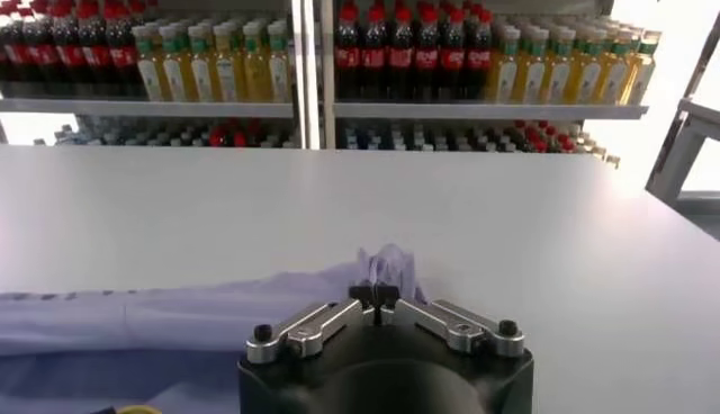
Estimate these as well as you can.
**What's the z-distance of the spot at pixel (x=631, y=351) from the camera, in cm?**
Roughly 25.2cm.

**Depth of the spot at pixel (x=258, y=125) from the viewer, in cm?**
That's 123.2cm.

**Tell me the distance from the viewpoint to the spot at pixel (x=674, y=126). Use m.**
About 0.954m from the camera.

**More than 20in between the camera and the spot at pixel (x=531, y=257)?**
no

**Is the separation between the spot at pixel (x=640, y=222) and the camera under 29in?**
yes

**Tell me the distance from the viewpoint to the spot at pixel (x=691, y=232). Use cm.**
The camera is 37.7cm from the spot at pixel (x=691, y=232).

